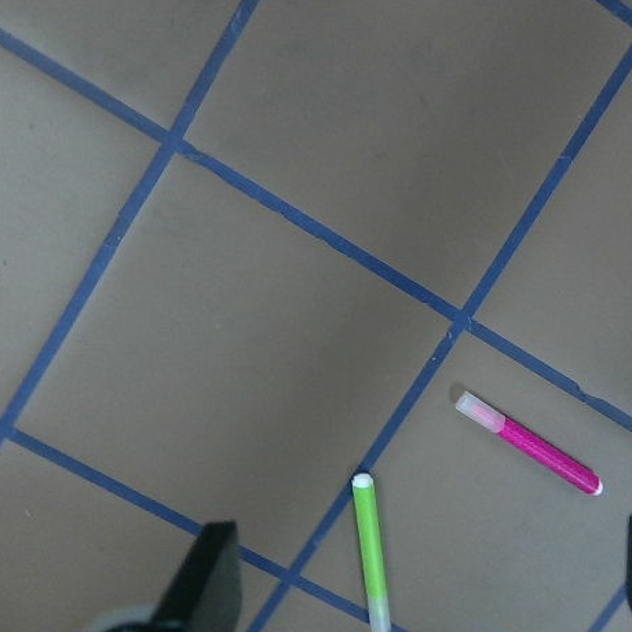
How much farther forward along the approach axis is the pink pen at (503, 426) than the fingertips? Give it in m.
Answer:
Estimated 0.310 m.
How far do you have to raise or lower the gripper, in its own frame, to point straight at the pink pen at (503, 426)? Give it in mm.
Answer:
It's 69 mm down.
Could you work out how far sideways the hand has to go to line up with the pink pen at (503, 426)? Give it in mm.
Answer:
About 77 mm right.
